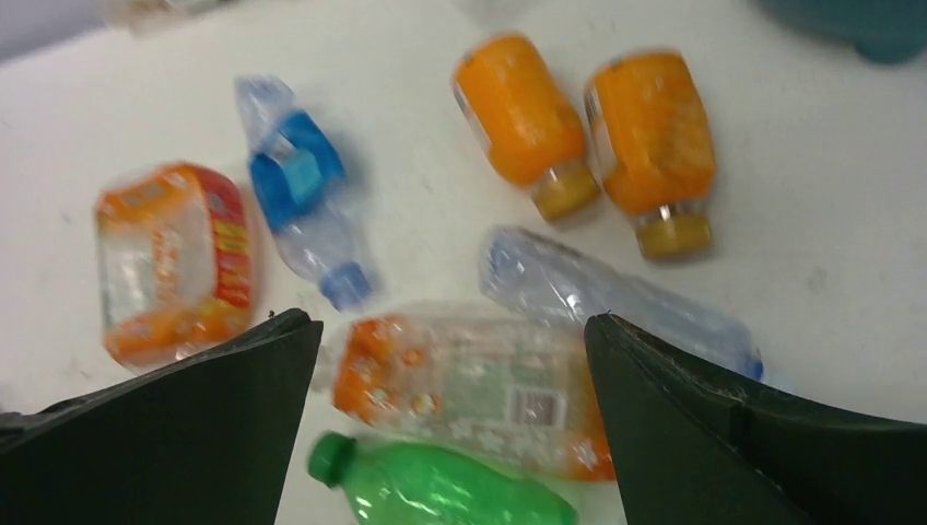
How far do the fingertips need to slide left or right to match up with the floral orange bottle at pixel (526, 123), in centimetres? Tell me briefly.
Around 4.3 centimeters right.
